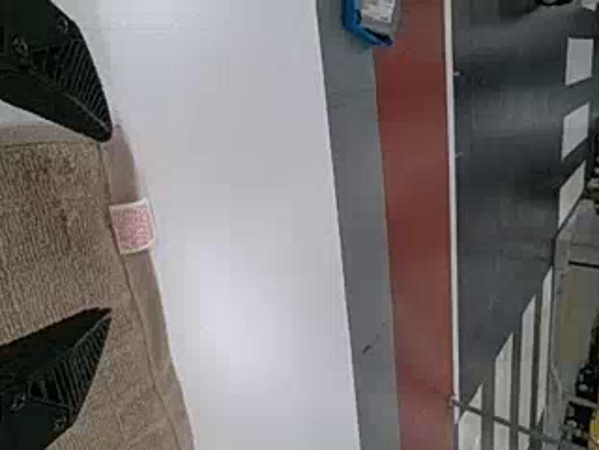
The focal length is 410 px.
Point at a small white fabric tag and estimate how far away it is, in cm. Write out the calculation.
Position in the image: (131, 225)
Edge pixels: (128, 204), (138, 251)
Apparent size = sqrt((138 - 128)^2 + (251 - 204)^2) = 48 px
Physical size: about 2.6 cm
Depth = focal length * physical size / apparent size = 410 * 2.6 / 48 = 22.2 cm
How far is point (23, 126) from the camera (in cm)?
18.6
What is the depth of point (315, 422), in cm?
37.4
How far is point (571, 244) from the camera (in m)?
5.779
